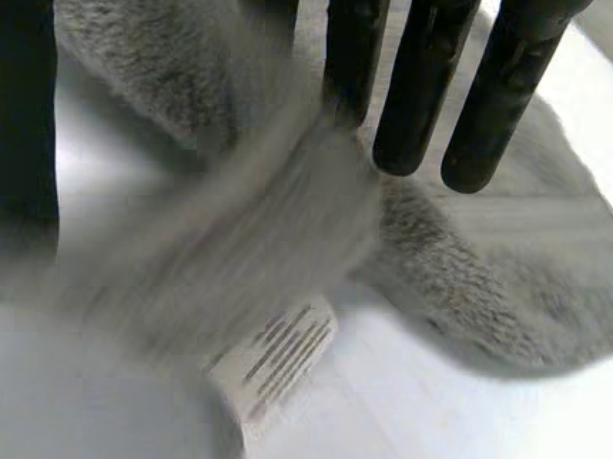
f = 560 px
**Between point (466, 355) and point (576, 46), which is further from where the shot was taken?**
Point (576, 46)

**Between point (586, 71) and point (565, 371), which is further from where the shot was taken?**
Point (586, 71)

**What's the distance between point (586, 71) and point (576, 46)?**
3.8 centimeters

